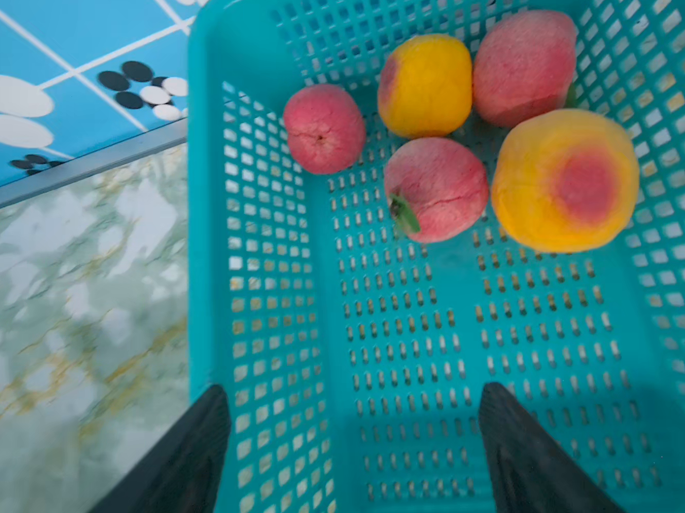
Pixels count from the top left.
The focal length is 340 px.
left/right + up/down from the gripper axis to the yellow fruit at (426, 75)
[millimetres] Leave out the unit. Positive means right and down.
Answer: 49, -60
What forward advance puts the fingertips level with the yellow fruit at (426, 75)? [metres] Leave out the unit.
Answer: 0.163
